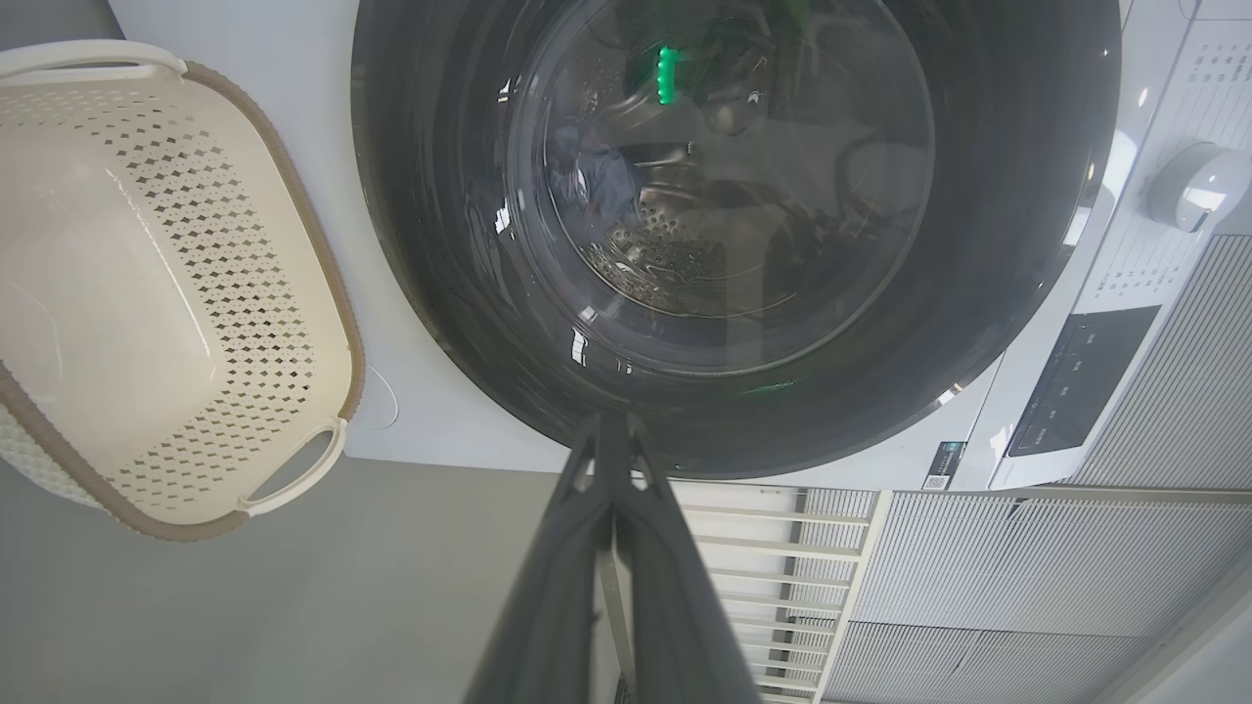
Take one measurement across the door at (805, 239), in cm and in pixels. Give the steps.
Actual size ~ 45.2 cm
Edges: (380, 239), (1063, 239)
Apparent size = 1063 - 380 = 683 px
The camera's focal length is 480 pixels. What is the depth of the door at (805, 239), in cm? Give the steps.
Depth = focal length * actual size / apparent size = 480 * 45.2 / 683 = 31.8 cm
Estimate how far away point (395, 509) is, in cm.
66.3
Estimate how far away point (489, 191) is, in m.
0.34
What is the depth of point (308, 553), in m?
0.52
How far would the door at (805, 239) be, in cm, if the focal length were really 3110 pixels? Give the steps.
Depth = focal length * actual size / apparent size = 3110 * 45.2 / 683 = 205.8 cm
